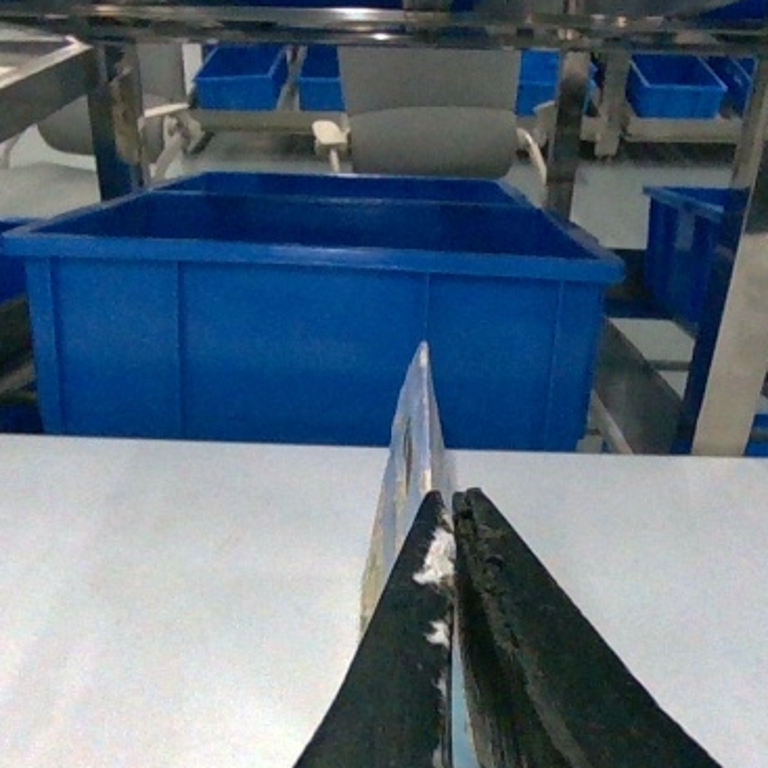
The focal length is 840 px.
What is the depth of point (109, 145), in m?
1.233
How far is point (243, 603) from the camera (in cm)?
46.0
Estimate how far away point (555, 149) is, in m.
1.177
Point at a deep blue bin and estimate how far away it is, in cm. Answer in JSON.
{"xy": [199, 314], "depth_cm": 63.8}
